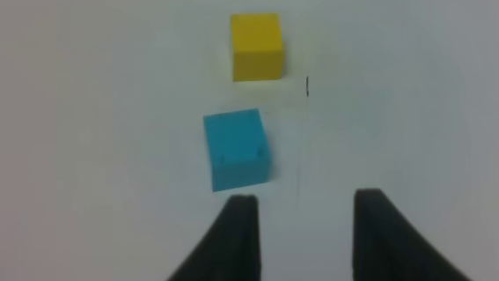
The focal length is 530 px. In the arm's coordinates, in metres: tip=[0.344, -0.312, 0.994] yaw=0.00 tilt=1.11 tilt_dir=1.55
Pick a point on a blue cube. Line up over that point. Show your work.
Blue cube: at (236, 147)
Where the gripper would land: below the image
Error right in the image: about -0.016 m
Error up in the image: about 0.150 m
Image right, in the arm's axes = (cos(yaw), sin(yaw)) = (cos(0.00), sin(0.00)) = (1.000, 0.000)
Image up, in the arm's axes = (-sin(yaw), cos(yaw)) = (0.000, 1.000)
Move = error right * image right + error up * image up = -0.016 * (1.000, 0.000) + 0.150 * (0.000, 1.000) = (-0.016, 0.150) m
New position = tip + move = (0.344, -0.312) + (-0.016, 0.150) = (0.328, -0.162) m
Length of the move = sqrt((-0.016)^2 + 0.150^2) = 0.151 m
Lined up to begin with (within 0.02 m)? 0.151 >= 0.02, so no
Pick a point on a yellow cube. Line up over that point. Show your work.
Yellow cube: at (257, 47)
Where the gripper would land: below the image
Error right in the image: about -0.003 m
Error up in the image: about 0.242 m
Image right, in the arm's axes = (cos(yaw), sin(yaw)) = (cos(0.00), sin(0.00)) = (1.000, 0.000)
Image up, in the arm's axes = (-sin(yaw), cos(yaw)) = (0.000, 1.000)
Move = error right * image right + error up * image up = -0.003 * (1.000, 0.000) + 0.242 * (0.000, 1.000) = (-0.003, 0.242) m
New position = tip + move = (0.344, -0.312) + (-0.003, 0.242) = (0.341, -0.070) m
Length of the move = sqrt((-0.003)^2 + 0.242^2) = 0.242 m
Lined up to begin with (within 0.02 m)? 0.242 >= 0.02, so no
